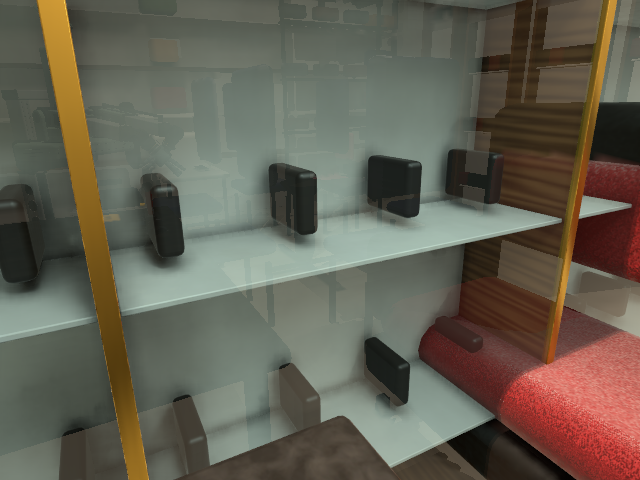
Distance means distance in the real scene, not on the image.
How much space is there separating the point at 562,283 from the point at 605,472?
452 millimetres

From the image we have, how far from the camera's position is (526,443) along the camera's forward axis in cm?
119.1

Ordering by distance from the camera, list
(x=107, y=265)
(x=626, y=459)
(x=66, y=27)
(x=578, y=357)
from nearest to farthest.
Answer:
1. (x=66, y=27)
2. (x=107, y=265)
3. (x=626, y=459)
4. (x=578, y=357)

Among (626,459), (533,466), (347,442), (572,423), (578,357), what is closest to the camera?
(347,442)

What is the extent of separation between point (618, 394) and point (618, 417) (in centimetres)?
10.1

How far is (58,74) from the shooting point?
1.711ft

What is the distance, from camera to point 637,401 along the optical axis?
1.083m

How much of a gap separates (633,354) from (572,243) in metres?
0.454

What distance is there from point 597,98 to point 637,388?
76.0 cm

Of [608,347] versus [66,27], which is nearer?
[66,27]

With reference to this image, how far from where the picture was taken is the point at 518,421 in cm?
114.1

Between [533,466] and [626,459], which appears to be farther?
[533,466]

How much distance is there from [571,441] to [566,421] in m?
0.046

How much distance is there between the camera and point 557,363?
4.080ft

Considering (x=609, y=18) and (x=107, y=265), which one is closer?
(x=107, y=265)

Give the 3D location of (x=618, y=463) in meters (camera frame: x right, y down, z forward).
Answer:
(0.656, 0.491, 0.940)

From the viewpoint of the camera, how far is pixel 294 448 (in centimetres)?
66.5

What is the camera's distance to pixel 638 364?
123.3cm

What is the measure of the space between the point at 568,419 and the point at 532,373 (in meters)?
0.164

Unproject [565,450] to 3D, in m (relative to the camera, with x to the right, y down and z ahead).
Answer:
(0.592, 0.507, 1.031)

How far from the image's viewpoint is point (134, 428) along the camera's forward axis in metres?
0.690

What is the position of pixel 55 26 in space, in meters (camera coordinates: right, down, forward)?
(-0.314, -0.254, 0.508)

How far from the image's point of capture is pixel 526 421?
44.16 inches
